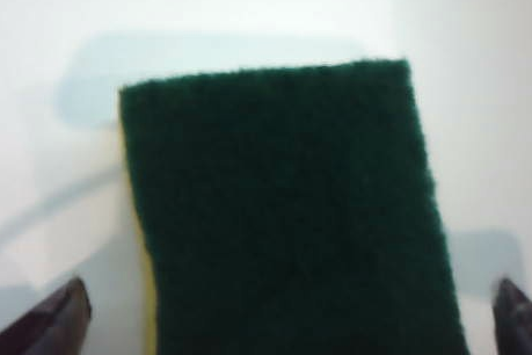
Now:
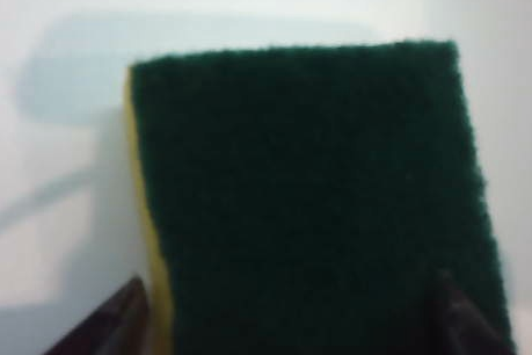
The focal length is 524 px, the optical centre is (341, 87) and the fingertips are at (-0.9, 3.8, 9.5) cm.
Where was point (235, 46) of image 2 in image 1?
[209, 70]
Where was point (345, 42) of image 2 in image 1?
[308, 62]
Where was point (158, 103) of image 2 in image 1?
[142, 121]
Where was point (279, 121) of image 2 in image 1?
[253, 132]
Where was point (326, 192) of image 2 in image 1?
[292, 192]
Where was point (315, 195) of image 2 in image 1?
[283, 195]
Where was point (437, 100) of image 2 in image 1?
[391, 111]
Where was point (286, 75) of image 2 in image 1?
[257, 93]
